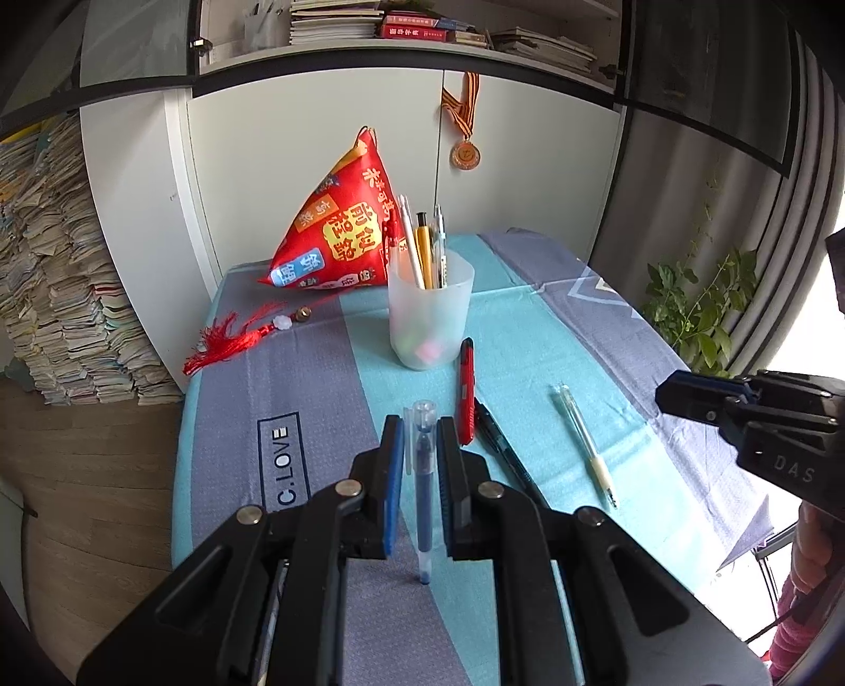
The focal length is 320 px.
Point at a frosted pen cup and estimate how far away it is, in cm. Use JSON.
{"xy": [426, 320], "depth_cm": 26.8}
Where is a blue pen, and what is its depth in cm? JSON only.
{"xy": [426, 465], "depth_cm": 12.1}
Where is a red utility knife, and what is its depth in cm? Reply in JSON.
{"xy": [468, 353], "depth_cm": 31.5}
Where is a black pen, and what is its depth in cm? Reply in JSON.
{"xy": [485, 425], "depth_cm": 26.0}
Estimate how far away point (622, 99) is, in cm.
55.4
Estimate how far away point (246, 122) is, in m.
0.442
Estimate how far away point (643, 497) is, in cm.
20.9
